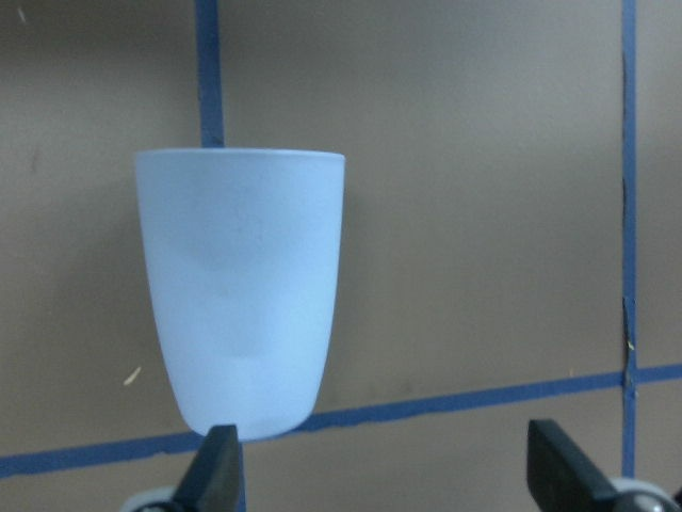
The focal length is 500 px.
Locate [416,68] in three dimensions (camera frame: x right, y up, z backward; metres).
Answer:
(0.038, 0.097, -0.254)

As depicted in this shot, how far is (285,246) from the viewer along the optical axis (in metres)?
0.169

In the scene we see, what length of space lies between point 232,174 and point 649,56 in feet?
0.906

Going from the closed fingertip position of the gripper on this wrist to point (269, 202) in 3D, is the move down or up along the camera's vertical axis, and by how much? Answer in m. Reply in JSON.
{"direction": "up", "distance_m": 0.076}

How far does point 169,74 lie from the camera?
0.221 m

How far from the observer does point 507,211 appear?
0.898 ft

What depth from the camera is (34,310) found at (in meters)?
0.210

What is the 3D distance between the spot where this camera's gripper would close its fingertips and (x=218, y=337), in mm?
64

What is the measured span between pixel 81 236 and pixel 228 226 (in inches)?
3.60

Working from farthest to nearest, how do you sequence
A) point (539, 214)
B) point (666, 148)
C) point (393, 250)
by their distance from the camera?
point (666, 148)
point (539, 214)
point (393, 250)

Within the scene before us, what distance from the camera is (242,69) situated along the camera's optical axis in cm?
22.9

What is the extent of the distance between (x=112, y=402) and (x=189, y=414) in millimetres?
56

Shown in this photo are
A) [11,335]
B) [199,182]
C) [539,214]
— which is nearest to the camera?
[199,182]

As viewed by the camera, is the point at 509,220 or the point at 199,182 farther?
the point at 509,220

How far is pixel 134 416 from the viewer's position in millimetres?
224

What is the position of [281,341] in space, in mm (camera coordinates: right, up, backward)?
(-22, -30, -178)

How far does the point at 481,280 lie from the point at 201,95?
170 millimetres

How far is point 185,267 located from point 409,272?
0.416ft

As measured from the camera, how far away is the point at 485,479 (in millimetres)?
279

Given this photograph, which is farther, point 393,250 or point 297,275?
point 393,250

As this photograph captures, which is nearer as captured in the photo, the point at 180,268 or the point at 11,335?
the point at 180,268

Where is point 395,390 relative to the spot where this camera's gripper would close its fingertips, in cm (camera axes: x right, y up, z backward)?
(1.6, -1.2, -10.0)

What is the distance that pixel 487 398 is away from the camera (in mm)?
276

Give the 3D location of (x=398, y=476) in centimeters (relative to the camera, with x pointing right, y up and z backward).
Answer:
(3.0, -11.6, -26.3)

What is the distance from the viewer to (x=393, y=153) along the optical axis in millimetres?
253

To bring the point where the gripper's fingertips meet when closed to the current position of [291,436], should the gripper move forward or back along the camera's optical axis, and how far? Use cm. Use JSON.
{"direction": "forward", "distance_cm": 8.5}

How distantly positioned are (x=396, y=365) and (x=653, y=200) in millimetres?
191
